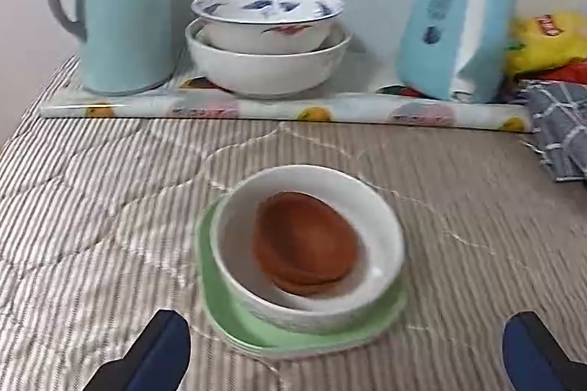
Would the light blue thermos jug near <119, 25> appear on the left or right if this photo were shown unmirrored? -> left
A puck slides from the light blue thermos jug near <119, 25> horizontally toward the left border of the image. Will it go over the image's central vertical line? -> no
